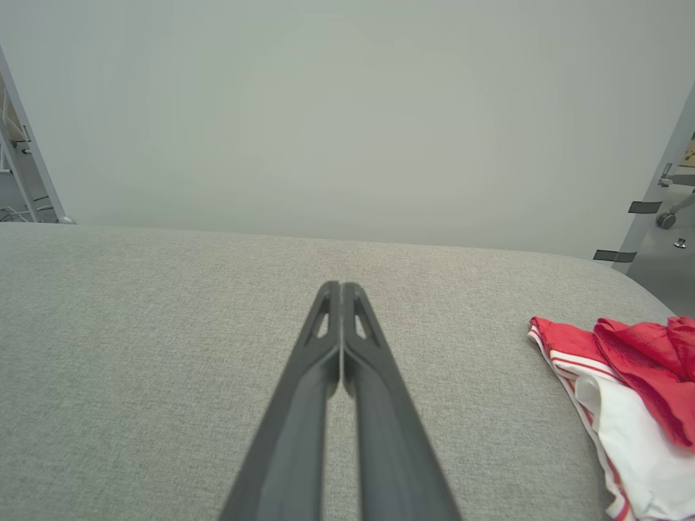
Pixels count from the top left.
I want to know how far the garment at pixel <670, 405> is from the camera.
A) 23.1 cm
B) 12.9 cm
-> A) 23.1 cm
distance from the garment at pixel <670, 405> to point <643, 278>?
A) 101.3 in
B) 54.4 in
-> B) 54.4 in
